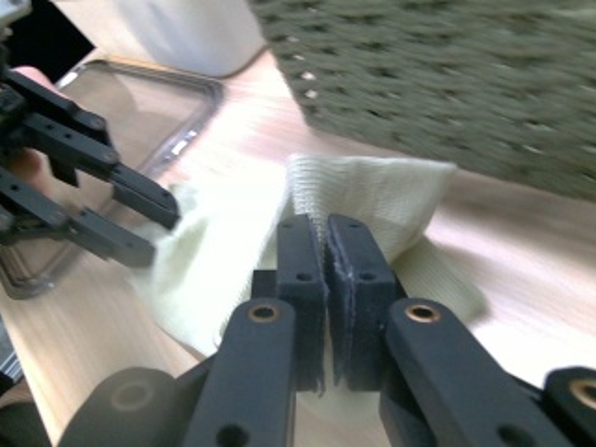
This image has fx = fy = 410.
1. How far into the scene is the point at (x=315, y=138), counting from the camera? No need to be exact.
22 centimetres
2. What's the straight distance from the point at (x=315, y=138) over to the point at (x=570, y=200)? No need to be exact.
12 centimetres
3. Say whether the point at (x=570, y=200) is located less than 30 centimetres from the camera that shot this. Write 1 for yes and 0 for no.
1
